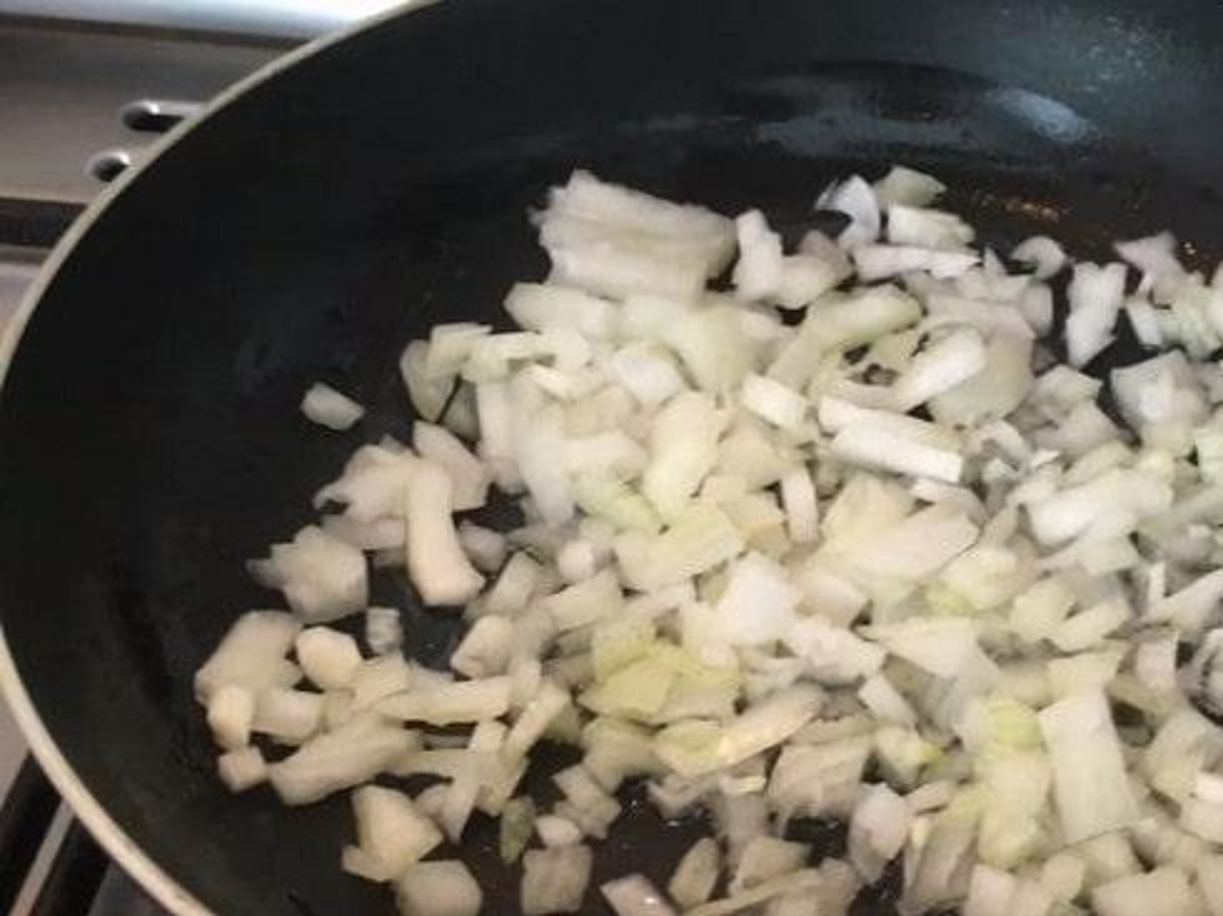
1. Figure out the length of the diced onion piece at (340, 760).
2.1cm.
